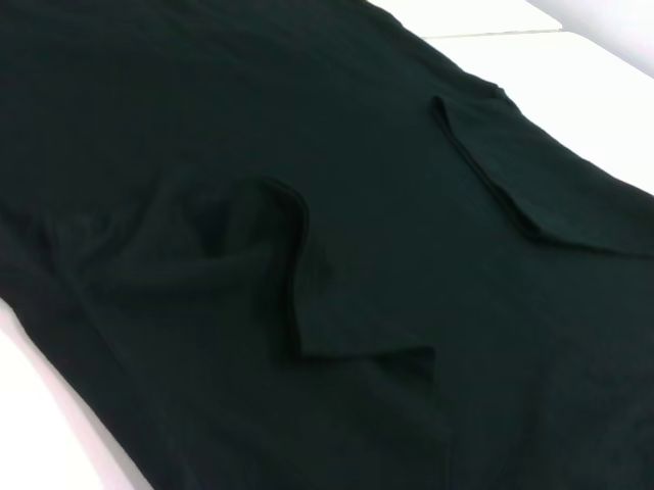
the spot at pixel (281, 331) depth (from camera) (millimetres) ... 269
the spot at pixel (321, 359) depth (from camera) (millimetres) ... 265
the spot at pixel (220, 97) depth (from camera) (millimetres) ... 399
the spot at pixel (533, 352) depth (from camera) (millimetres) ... 318
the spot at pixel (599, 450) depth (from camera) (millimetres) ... 282
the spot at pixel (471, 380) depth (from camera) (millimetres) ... 287
